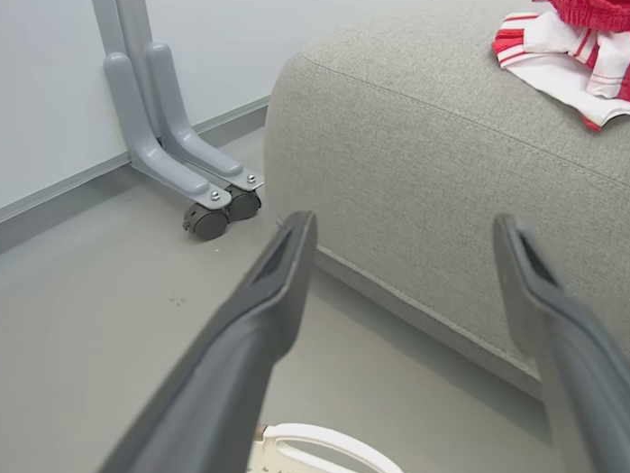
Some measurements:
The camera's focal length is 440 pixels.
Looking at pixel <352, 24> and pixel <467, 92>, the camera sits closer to pixel <467, 92>.
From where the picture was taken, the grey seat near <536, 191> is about 33.4 cm away.
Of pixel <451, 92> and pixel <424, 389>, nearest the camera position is pixel <451, 92>.
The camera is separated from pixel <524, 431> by 49.5 cm.
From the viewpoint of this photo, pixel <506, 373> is 46.0 cm away.
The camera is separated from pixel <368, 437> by 49.8 cm.
